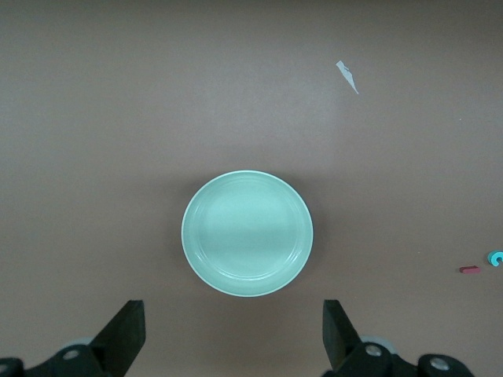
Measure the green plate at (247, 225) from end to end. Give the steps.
True span ≈ 19.8 cm
Endpoints: (181, 233), (312, 233)
Apparent span = 312 - 181 = 131 px
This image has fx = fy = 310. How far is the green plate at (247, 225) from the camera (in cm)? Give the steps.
Depth = focal length * true span / apparent span = 310 * 19.8 / 131 = 46.9 cm
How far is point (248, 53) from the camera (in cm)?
44.1
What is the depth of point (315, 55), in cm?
44.0
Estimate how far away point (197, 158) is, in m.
0.467
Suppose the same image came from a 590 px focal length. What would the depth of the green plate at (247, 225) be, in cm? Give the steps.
Depth = focal length * true span / apparent span = 590 * 19.8 / 131 = 89.2 cm
